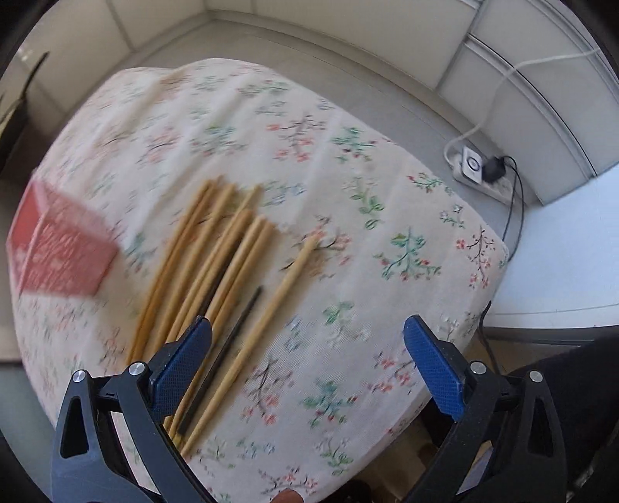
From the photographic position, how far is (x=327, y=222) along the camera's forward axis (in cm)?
18.0

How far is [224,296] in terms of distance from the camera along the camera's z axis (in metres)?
0.17

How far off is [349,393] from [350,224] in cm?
12.9

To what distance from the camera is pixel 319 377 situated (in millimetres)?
156

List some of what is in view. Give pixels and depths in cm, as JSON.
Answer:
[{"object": "power strip", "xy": [500, 189], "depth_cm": 45.2}, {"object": "floral tablecloth", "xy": [348, 271], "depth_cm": 17.3}, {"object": "thin dark chopstick", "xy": [231, 339], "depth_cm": 16.1}]

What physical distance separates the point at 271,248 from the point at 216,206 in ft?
0.19

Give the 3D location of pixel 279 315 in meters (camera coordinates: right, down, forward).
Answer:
(-0.021, 0.044, 0.166)

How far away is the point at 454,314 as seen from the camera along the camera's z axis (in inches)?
6.48

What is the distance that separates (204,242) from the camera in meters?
0.17

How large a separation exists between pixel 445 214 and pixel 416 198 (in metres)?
0.03

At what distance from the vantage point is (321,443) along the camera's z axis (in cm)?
14.3

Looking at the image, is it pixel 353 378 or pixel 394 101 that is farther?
pixel 394 101

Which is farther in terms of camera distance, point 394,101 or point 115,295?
point 394,101

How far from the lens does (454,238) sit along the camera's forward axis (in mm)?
178

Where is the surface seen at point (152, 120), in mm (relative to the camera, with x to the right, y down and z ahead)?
(-185, -156, 203)

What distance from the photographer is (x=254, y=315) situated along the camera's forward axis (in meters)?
0.17

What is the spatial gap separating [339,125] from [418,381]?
0.23m

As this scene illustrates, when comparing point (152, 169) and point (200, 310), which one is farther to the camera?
point (152, 169)
